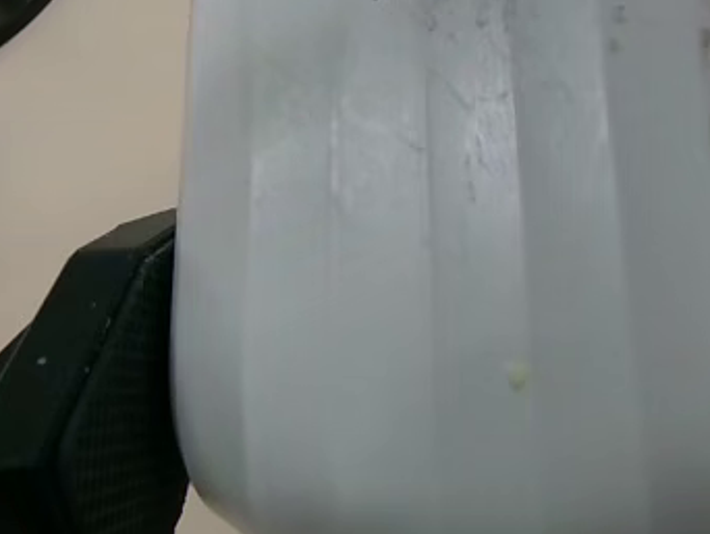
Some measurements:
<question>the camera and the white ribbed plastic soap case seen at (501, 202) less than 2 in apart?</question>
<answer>no</answer>
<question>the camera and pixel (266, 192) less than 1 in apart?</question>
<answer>no</answer>
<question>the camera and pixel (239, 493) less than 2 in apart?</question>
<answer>no</answer>
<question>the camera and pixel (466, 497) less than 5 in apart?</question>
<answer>yes</answer>
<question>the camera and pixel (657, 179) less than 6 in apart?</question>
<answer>yes</answer>
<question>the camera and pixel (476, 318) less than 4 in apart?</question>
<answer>yes</answer>
